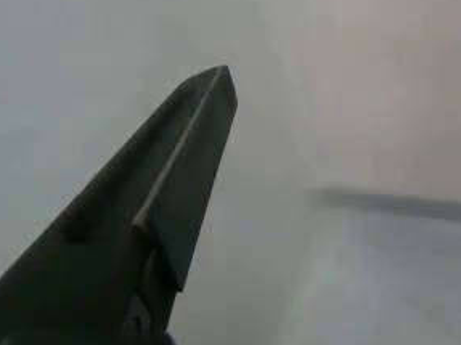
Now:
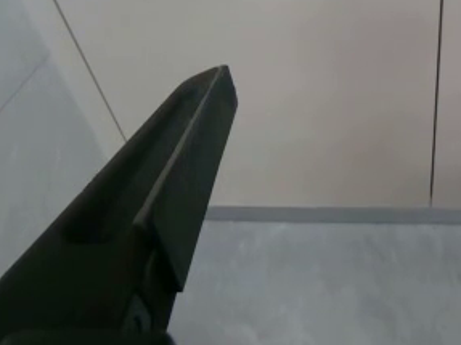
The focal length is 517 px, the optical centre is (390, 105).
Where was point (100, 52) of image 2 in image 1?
[321, 45]
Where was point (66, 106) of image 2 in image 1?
[281, 93]
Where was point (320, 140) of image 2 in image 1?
out of view
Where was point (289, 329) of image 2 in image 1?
[449, 320]
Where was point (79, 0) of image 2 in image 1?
out of view
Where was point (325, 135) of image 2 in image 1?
out of view
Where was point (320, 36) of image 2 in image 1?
out of view
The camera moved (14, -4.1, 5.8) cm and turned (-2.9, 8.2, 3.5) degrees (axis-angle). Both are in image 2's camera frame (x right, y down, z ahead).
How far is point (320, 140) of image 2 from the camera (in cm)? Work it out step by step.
Same point in image 1: out of view, so can't triangulate
Depth: about 65.5 cm
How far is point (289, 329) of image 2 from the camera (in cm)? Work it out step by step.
Same point in image 1: (449, 320)
Lens distortion: small
With the camera's turn undone = (449, 320) rotated by (2.9, -8.2, -3.5) degrees = (386, 287)
Disparity in x = 386 - 289 = 97 px
Pixels from centre = 386 - 390 = -4 px
Depth = (focal length * move right - pixels from centre * move ahead) / disparity = (517 * 14 - (-4) * 5.8) / 97 = (7238 - (-23.2)) / 97 = 7261.2 / 97 = 74.9 cm
